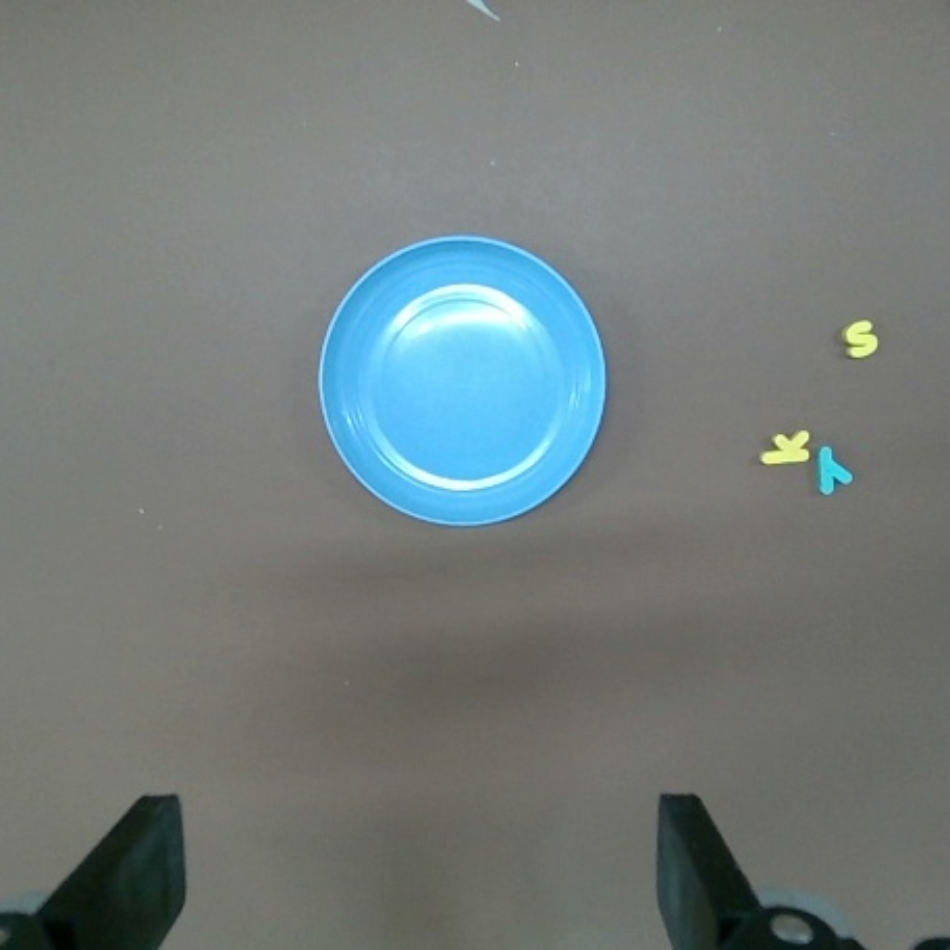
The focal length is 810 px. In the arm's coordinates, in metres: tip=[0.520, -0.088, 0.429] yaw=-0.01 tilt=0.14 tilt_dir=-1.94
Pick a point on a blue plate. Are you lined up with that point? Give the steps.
Blue plate: pixel (460, 358)
Spot straight below the gripper: (487, 467)
Error right in the image ≈ -0.019 m
Error up in the image ≈ 0.078 m
Image right, in the arm's axes = (cos(yaw), sin(yaw)) = (cos(-0.01), sin(-0.01)) = (1.000, -0.010)
Image up, in the arm's axes = (-sin(yaw), cos(yaw)) = (0.010, 1.000)
Move = error right * image right + error up * image up = -0.019 * (1.000, -0.010) + 0.078 * (0.010, 1.000) = (-0.018, 0.078) m
New position = tip + move = (0.520, -0.088) + (-0.018, 0.078) = (0.502, -0.010) m
Length of the move = sqrt((-0.018)^2 + 0.078^2) = 0.080 m
Lined up (within 0.02 m)? 0.080 >= 0.02, so no
